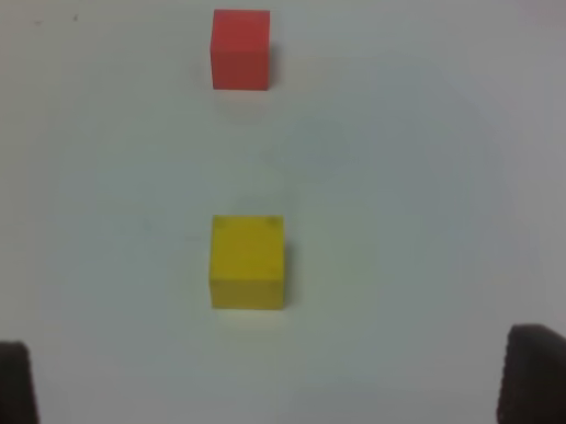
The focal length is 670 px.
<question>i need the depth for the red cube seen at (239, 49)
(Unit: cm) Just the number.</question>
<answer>45</answer>
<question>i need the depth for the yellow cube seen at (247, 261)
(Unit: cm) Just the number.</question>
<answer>35</answer>
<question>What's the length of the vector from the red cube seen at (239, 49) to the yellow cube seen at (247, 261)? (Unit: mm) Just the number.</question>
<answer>162</answer>
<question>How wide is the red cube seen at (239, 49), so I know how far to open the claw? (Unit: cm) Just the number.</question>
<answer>4</answer>
